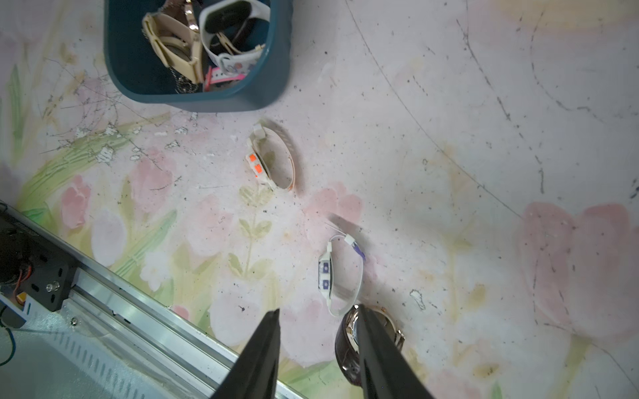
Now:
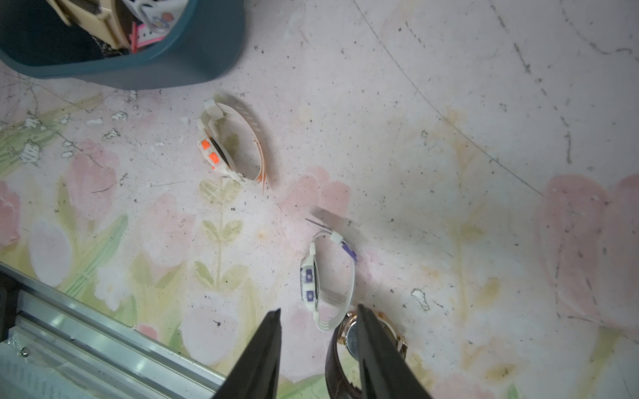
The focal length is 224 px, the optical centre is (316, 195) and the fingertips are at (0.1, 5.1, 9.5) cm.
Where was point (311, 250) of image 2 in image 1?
[328, 248]
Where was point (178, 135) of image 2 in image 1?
[227, 149]
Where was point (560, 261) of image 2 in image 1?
[536, 274]
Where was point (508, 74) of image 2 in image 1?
[492, 120]
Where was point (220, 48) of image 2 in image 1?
[270, 87]
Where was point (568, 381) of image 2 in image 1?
[546, 383]
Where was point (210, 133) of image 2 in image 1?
[255, 149]
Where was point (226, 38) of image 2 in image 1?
[276, 81]
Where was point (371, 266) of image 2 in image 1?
[377, 267]
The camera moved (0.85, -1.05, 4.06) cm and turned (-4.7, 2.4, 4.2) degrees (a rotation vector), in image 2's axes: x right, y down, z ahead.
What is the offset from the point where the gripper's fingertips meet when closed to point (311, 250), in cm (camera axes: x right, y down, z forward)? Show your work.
In image 1: (328, 248)
Lens distortion: small
With the camera's turn undone = (328, 248) rotated by (4.7, -2.4, -4.2) degrees = (322, 228)
Shift in y = 228 - 250 = -22 px
Pixels from centre = 228 - 195 = 33 px
Depth = (focal length * move down - pixels from centre * move ahead) / shift = (224 * (-1.05) - 33 * 4.06) / (-22) = (-235.2 - 133.98) / (-22) = -369.18 / (-22) = 16.8 cm
Right of the camera ≈ -0.4 cm
Down from the camera ≈ 3.9 cm
Offset = (right, down, depth) - fingertips = (-0.4, 3.9, 16.8) - (0.1, 5.1, 9.5) = (-0.5, -1.2, 7.3) cm
If I closed now, would that point be between the fingertips? no
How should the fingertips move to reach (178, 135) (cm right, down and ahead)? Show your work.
In image 1: (227, 149)
Lens distortion: small
With the camera's turn undone = (227, 149) rotated by (4.7, -2.4, -4.2) degrees = (210, 136)
Shift in x = 210 - 178 = 32 px
Pixels from centre = 210 - 316 = -106 px
Depth = (focal length * move right - pixels from centre * move ahead) / shift = (224 * 0.85 - (-106) * 4.06) / 32 = (190.4 - (-430.36)) / 32 = 620.76 / 32 = 19.4 cm
Right of the camera ≈ -11.9 cm
Down from the camera ≈ -4.8 cm
Offset = (right, down, depth) - fingertips = (-11.9, -4.8, 19.4) - (0.1, 5.1, 9.5) = (-12.0, -9.9, 9.9) cm
If I closed now, would that point be between the fingertips? no
